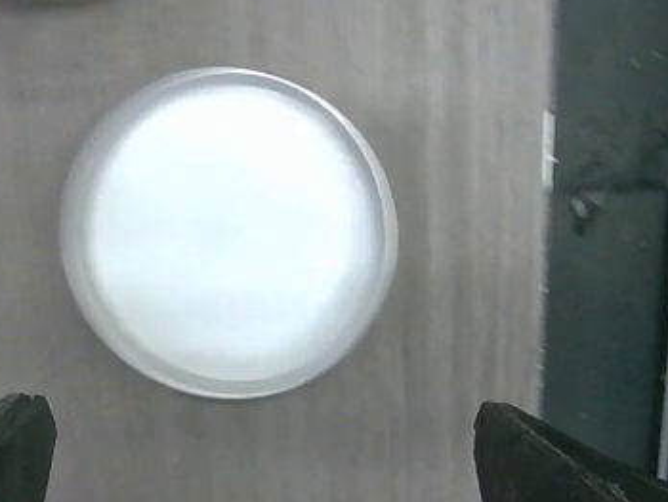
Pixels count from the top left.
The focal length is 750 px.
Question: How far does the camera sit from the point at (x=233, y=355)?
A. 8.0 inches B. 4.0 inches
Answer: A. 8.0 inches

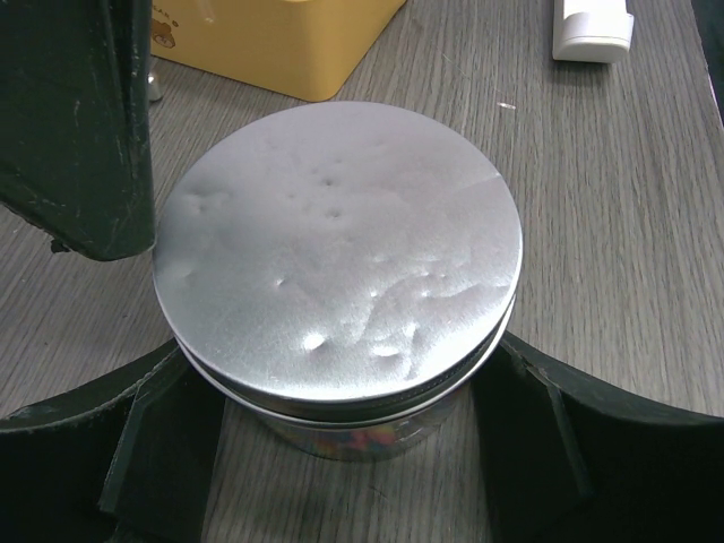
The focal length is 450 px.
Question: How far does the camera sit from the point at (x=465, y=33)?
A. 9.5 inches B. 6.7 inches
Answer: A. 9.5 inches

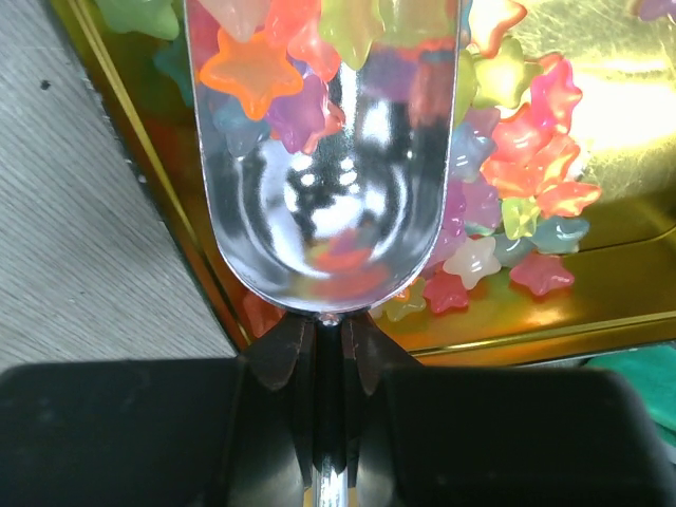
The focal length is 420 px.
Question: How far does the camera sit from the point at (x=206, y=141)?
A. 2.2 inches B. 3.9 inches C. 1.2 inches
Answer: B. 3.9 inches

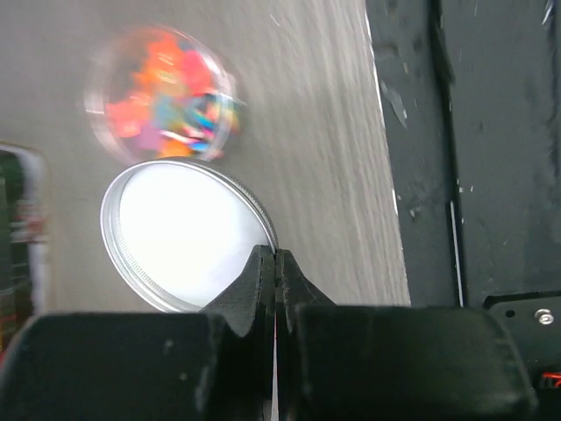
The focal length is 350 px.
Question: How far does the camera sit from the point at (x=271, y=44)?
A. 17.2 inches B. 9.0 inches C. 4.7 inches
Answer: B. 9.0 inches

